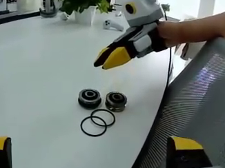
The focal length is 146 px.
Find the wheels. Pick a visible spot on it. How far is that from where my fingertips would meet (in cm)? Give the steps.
Where the fingertips would meet: pixel (97, 141), depth ≈ 11.6 cm
Wheels: pixel (90, 98), depth ≈ 26.9 cm
Forward = object depth − fingertip depth = 26.9 − 11.6 = 15.3 cm
Right of the fingertips ≈ -0.9 cm
Down from the fingertips ≈ -1.2 cm
Distance = √(forward² + right² + down²) = √(15.3² + (-0.9)² + (-1.2)²) = 15.4 cm
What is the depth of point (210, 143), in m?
0.13
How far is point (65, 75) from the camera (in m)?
0.37
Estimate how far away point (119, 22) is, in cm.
110.4
